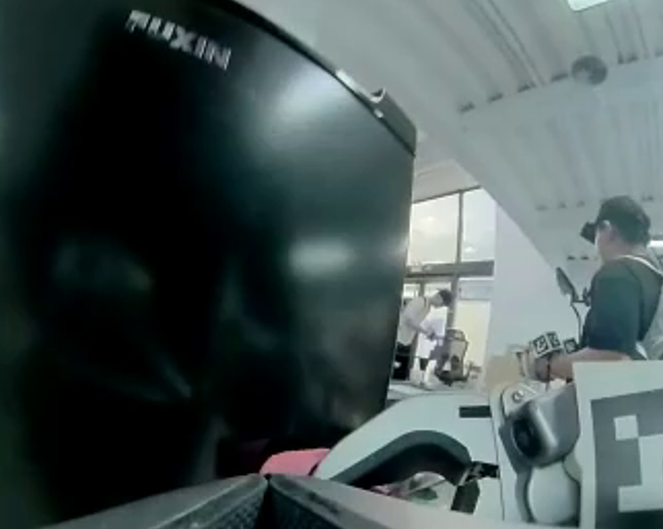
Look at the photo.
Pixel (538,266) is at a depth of 5.1 m.
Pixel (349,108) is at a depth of 0.2 m.
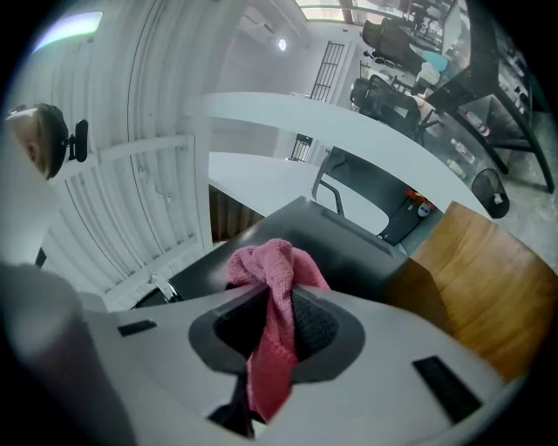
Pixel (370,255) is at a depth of 0.2 m.
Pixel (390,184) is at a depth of 0.9 m.
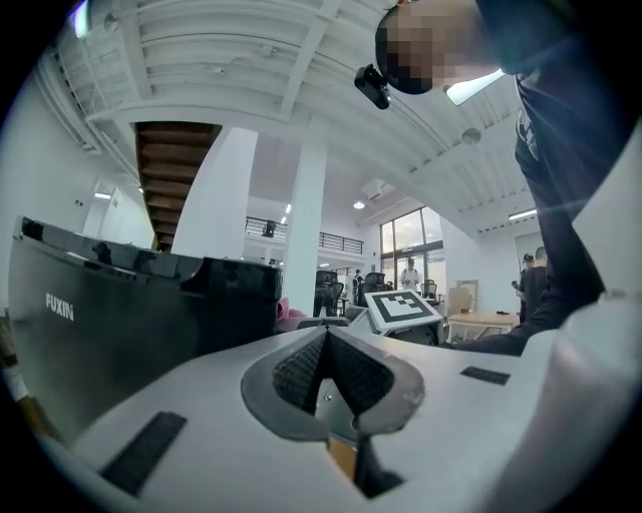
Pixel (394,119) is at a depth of 1.3 m.
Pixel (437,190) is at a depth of 2.3 m.
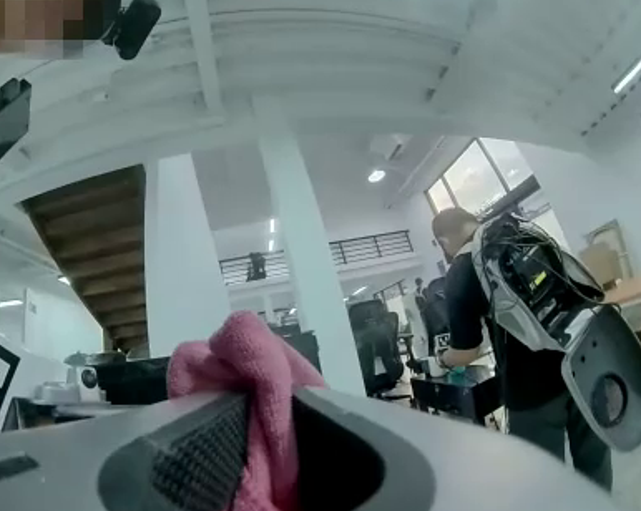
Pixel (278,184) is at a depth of 1.4 m.
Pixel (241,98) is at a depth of 1.7 m.
